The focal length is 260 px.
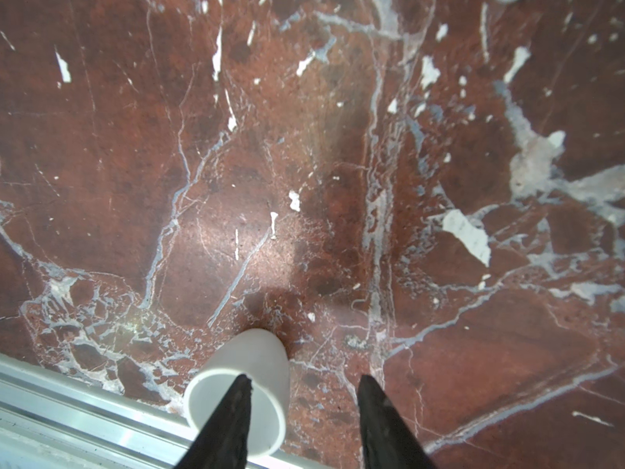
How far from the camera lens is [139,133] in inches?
4.67

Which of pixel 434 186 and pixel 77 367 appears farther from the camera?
pixel 77 367

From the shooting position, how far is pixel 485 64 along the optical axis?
3.77 inches

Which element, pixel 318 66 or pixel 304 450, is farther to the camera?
pixel 304 450

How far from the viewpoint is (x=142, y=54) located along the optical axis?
0.109 meters

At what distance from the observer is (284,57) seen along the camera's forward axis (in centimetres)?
10.3

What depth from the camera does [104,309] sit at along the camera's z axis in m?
0.152

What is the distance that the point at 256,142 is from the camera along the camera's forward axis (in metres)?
0.113

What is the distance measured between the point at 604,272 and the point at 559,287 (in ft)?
0.051

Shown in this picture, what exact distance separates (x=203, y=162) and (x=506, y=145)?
0.123 m

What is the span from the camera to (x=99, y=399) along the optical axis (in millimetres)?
174

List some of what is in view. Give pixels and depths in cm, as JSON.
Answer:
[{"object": "aluminium rail", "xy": [17, 390], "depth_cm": 18.5}, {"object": "small white ceramic cup", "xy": [268, 366], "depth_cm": 11.2}]

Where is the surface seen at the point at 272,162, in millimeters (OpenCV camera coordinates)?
(-18, -29, 115)

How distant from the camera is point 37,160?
0.129 metres

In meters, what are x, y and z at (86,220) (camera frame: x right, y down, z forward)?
(-0.121, -0.007, 0.136)

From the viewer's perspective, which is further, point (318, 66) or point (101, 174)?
point (101, 174)

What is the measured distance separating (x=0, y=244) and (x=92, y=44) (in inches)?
5.06

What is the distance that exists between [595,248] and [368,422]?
10.9cm
